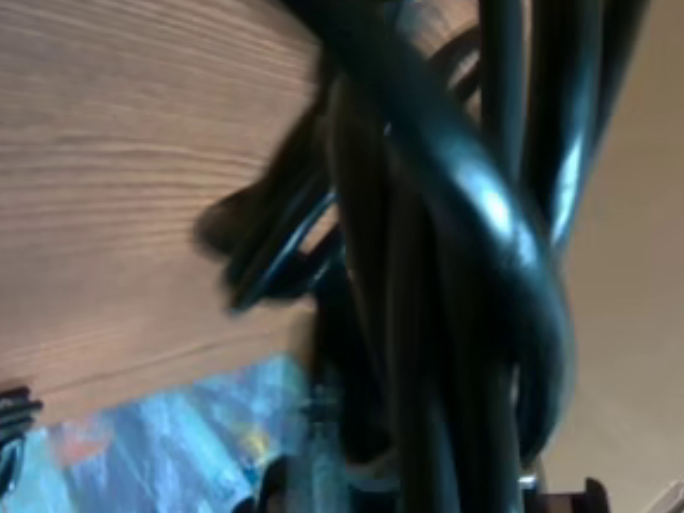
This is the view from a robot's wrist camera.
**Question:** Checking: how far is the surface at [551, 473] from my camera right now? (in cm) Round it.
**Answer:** Approximately 82 cm.

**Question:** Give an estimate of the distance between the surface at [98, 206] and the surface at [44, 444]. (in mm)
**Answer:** Straight line: 802 mm.

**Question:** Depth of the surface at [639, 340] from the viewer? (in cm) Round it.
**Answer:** That's 76 cm.

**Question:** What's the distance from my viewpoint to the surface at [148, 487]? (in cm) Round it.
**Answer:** It's about 110 cm away.

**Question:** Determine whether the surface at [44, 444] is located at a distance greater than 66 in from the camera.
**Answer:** no

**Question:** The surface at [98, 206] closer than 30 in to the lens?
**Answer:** yes

